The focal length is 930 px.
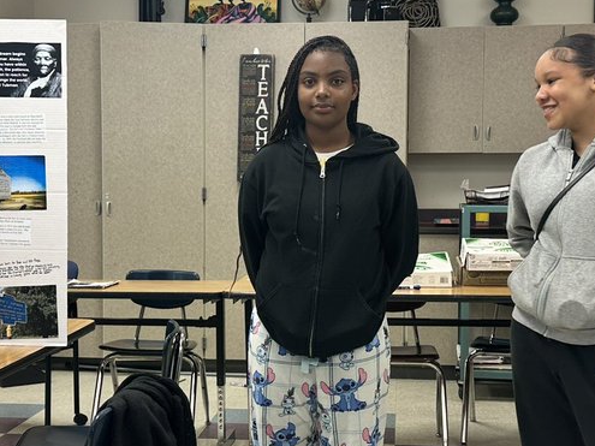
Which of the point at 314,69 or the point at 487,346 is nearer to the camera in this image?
the point at 314,69

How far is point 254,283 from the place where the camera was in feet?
7.94

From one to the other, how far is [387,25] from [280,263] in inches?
171

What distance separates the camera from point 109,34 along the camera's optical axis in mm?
6580

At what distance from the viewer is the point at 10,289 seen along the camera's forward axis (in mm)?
2919

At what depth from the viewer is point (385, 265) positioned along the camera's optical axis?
2457 millimetres

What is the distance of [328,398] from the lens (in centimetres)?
237

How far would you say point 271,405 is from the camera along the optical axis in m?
2.40

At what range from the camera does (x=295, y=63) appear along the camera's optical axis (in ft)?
8.02

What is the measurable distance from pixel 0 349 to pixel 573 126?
1.81 meters

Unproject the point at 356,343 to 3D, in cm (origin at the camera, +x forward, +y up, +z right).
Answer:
(231, -30, 15)

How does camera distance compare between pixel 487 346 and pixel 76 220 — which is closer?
pixel 487 346

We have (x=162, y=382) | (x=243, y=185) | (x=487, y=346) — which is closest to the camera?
(x=162, y=382)

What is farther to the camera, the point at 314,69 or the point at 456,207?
the point at 456,207

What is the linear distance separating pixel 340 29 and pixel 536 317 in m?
4.54

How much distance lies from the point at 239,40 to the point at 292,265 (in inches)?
175

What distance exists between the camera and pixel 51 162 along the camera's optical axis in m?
2.91

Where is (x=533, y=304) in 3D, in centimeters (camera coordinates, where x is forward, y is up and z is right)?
(217, -19, 54)

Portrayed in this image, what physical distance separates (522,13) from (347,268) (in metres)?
5.00

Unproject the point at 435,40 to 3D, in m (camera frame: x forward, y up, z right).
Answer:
(6.57, 1.27, 0.96)

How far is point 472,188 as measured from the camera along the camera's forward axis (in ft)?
22.5

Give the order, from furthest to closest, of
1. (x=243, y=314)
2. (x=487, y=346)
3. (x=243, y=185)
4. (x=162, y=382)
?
(x=243, y=314), (x=487, y=346), (x=243, y=185), (x=162, y=382)

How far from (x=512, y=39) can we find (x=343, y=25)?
3.88ft
